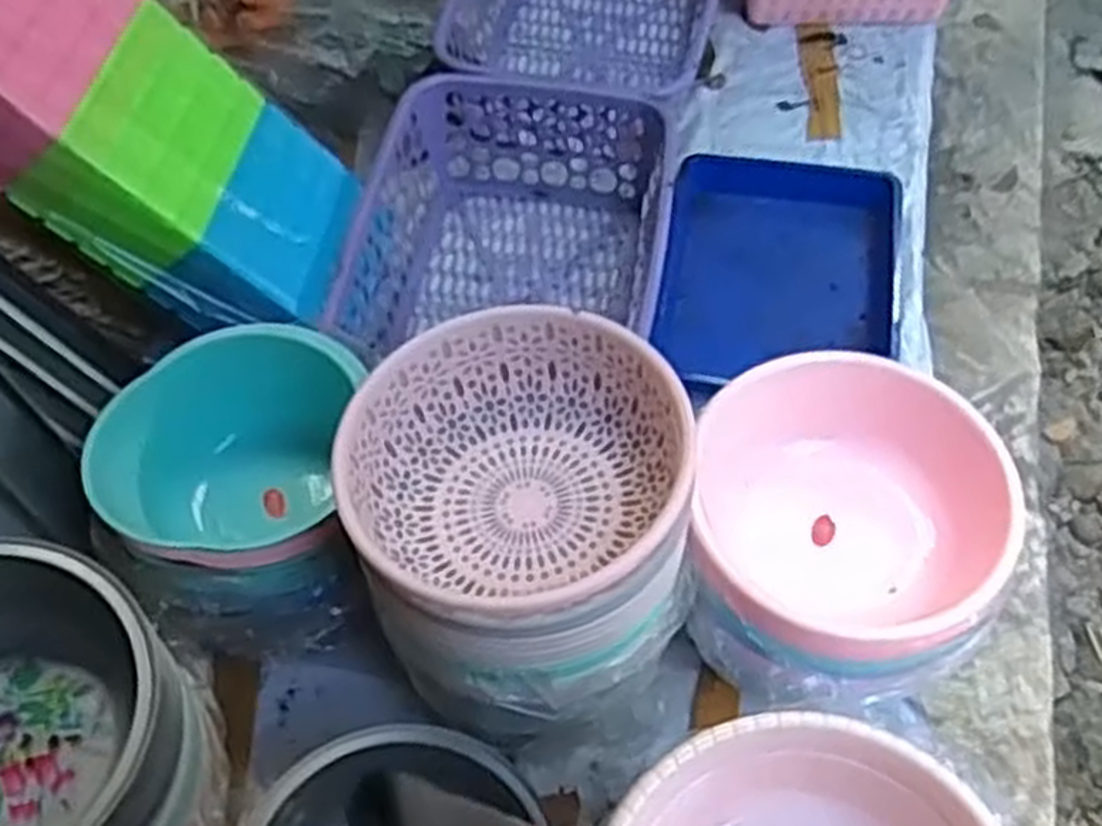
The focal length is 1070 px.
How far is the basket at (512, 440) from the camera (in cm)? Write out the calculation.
Edges: (330, 459), (693, 456)
Actual span ~ 26.3 cm
Apparent span = sqrt((693 - 330)**2 + (459 - 456)**2) = 363 px
Distance from the camera = focal length * actual span / apparent span = 1070 * 26.3 / 363 = 77.5 cm
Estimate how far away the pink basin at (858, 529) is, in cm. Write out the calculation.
Edges: (691, 508), (1026, 508)
Actual span ~ 27.1 cm
Apparent span = 1026 - 691 = 335 px
Distance from the camera = focal length * actual span / apparent span = 1070 * 27.1 / 335 = 86.6 cm
